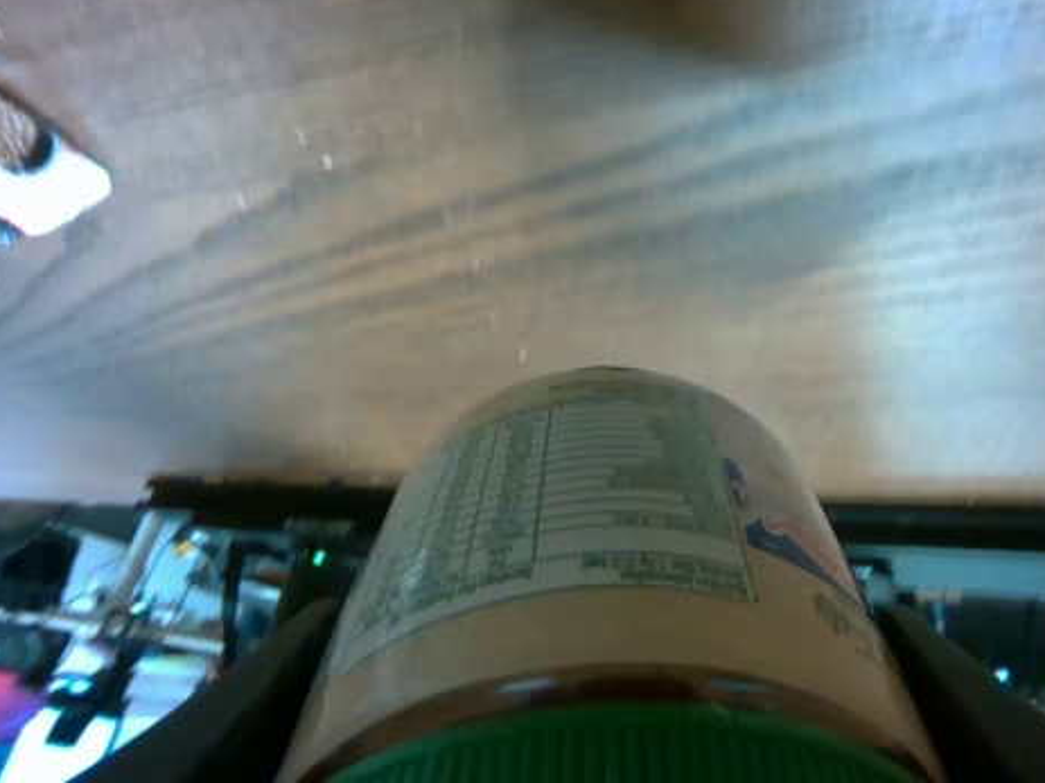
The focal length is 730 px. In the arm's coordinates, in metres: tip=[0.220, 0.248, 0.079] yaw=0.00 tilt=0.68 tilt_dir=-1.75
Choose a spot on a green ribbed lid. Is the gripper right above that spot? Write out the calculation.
Green ribbed lid: at (590, 741)
Where the gripper would land: (699, 151)
Error right in the picture ≈ -0.001 m
Error up in the picture ≈ 0.036 m, after correcting for the viewing angle (in raw pixels, the point is below the landing spot)
Picture right, in the arm's axes = (cos(yaw), sin(yaw)) = (cos(0.00), sin(0.00)) = (1.000, 0.000)
Picture up, in the arm's axes = (-sin(yaw), cos(yaw)) = (0.000, 1.000)
Move = error right × picture right + error up × picture up = -0.001 × (1.000, 0.000) + 0.036 × (0.000, 1.000) = (-0.001, 0.036) m
New position = tip + move = (0.220, 0.248) + (-0.001, 0.036) = (0.219, 0.284) m
Distance to move = √((-0.001)² + 0.036²) = 0.036 m
Lined up (within 0.02 m)? 0.036 ≥ 0.02, so no
